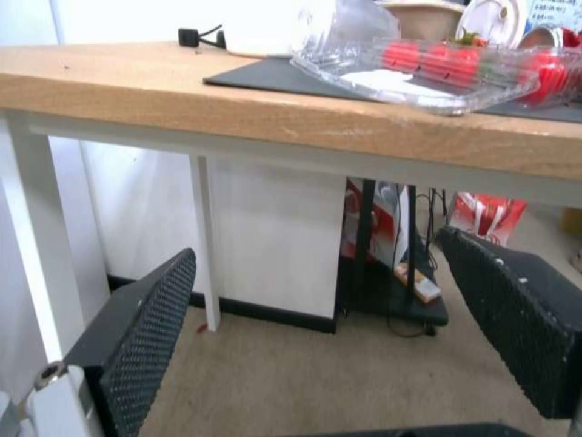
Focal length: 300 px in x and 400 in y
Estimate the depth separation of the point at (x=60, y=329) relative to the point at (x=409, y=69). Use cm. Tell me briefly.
Roughly 16.0 centimeters.
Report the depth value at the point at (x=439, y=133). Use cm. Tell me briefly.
Around 18.6 centimeters.
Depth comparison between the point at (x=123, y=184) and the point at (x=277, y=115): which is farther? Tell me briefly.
That's the point at (x=123, y=184).
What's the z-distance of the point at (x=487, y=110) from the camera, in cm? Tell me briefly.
Its depth is about 21.3 centimeters.
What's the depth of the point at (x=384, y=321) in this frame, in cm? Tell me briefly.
Estimated at 114.9 centimeters.
